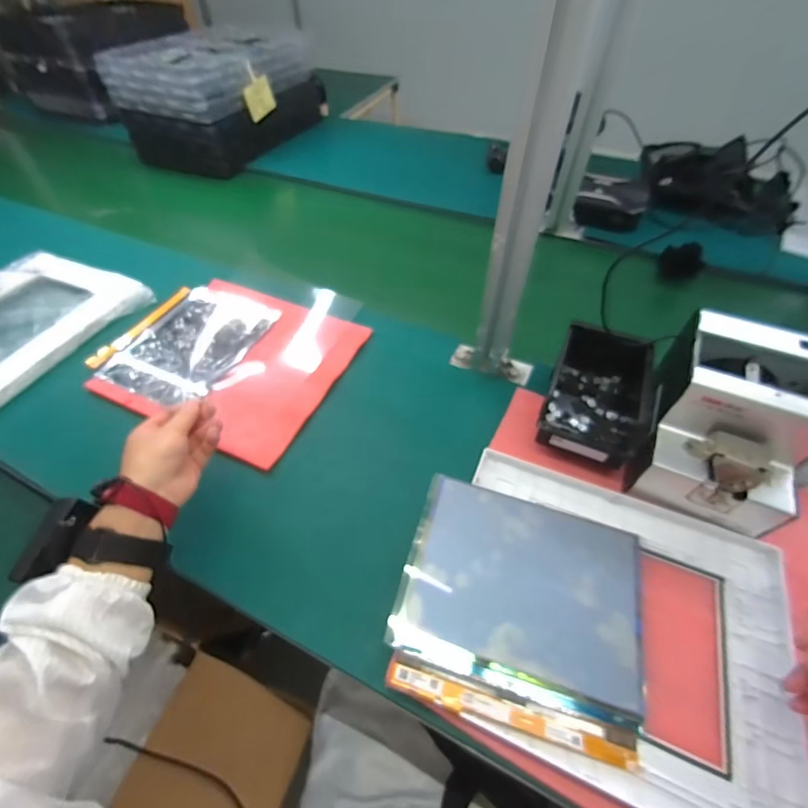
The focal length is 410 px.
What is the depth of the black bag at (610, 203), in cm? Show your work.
Edges: (573, 203), (648, 203)
Physical size ≈ 14.3 cm
Apparent size = 648 − 573 = 75 px
Depth = focal length × physical size / apparent size = 410 × 14.3 / 75 = 78.2 cm
